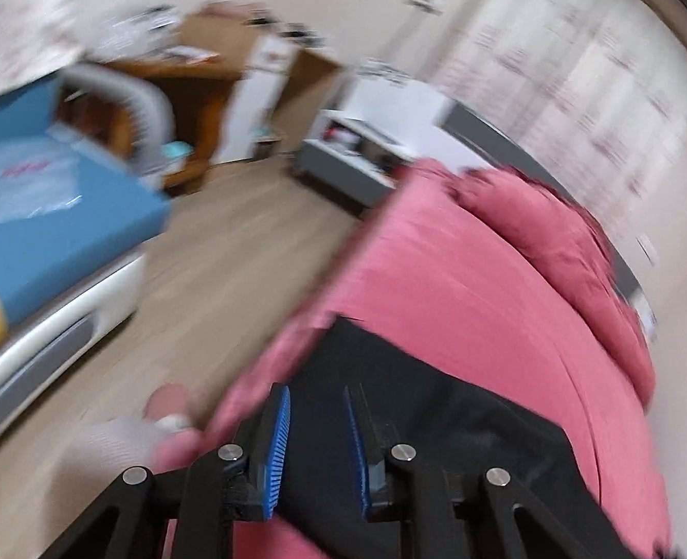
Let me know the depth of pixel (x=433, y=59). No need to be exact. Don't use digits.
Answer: one thousand six hundred twenty-one millimetres
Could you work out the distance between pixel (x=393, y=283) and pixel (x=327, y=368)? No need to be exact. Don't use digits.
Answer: two hundred thirteen millimetres
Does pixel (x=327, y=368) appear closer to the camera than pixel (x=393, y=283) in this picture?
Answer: yes
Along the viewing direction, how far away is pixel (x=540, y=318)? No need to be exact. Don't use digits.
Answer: six hundred ninety-eight millimetres
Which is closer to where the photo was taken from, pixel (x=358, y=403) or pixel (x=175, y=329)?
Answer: pixel (x=358, y=403)
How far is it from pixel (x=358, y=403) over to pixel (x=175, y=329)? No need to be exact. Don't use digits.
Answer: seven hundred seventy-eight millimetres
